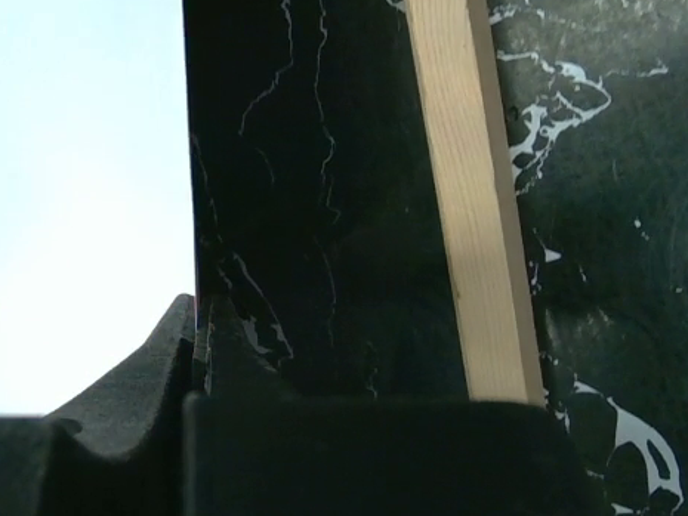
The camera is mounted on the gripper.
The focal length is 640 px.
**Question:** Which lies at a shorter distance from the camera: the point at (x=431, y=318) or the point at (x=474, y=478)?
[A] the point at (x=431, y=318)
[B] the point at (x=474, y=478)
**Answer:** [B]

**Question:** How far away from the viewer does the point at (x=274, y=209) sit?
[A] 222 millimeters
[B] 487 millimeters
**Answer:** [A]

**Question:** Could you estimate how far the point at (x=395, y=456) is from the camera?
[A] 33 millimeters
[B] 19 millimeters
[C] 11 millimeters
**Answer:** [A]

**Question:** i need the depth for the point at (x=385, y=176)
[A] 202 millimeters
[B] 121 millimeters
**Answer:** [A]

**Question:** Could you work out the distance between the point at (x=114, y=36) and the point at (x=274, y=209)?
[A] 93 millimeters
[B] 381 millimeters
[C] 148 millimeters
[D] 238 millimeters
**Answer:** [A]

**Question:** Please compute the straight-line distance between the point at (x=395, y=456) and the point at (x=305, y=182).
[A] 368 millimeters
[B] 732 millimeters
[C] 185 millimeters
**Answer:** [C]

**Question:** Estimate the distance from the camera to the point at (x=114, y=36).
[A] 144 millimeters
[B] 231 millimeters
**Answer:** [B]

